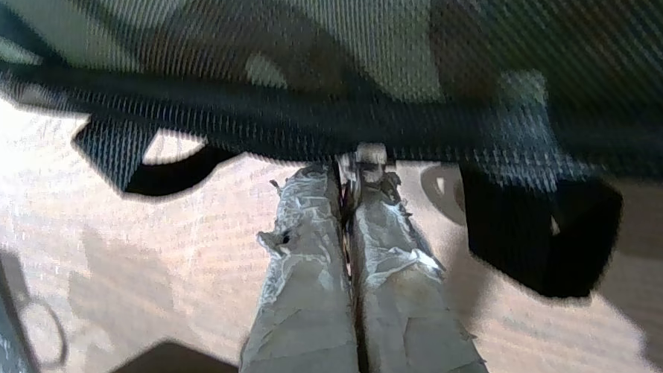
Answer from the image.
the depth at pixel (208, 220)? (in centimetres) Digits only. 36
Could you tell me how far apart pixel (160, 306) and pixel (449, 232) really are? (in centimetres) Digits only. 26
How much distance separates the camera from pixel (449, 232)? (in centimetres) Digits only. 29
